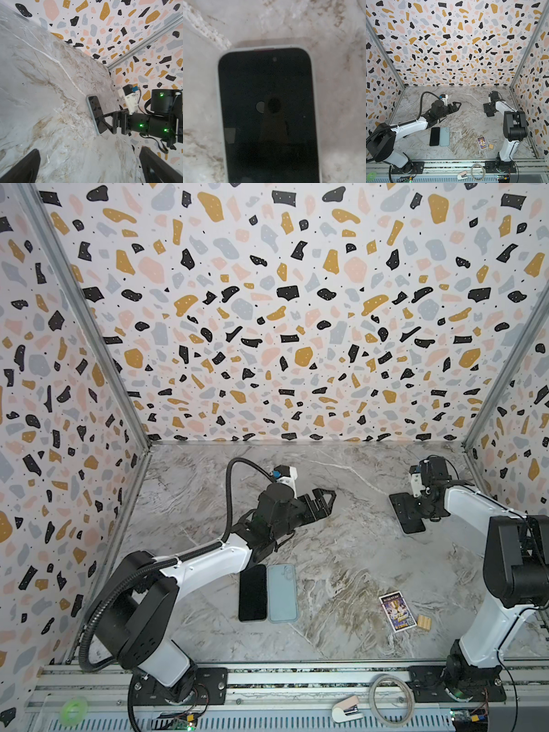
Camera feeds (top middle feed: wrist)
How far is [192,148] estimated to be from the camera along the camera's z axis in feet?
0.435

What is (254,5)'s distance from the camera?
142mm

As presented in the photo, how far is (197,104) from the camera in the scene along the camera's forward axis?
0.445 feet

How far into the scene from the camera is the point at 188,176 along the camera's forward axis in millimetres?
131

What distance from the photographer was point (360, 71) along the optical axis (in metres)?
0.138

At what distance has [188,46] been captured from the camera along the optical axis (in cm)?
13.9

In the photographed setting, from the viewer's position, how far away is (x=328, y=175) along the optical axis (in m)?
0.131

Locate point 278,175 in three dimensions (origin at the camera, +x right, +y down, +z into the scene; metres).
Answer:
(0.003, 0.062, 0.122)

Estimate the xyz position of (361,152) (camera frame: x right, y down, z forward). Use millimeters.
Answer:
(76, 50, 132)

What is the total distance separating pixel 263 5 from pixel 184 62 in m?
0.076

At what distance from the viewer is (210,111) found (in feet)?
0.444

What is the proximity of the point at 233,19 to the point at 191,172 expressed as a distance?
11.9 centimetres

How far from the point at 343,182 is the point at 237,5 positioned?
0.537 ft

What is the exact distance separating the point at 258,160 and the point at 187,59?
0.304 ft

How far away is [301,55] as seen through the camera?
0.128 meters

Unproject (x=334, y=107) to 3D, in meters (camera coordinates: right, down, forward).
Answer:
(0.051, 0.013, 0.136)

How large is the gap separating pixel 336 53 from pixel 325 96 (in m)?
0.036

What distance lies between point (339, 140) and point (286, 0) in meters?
0.118
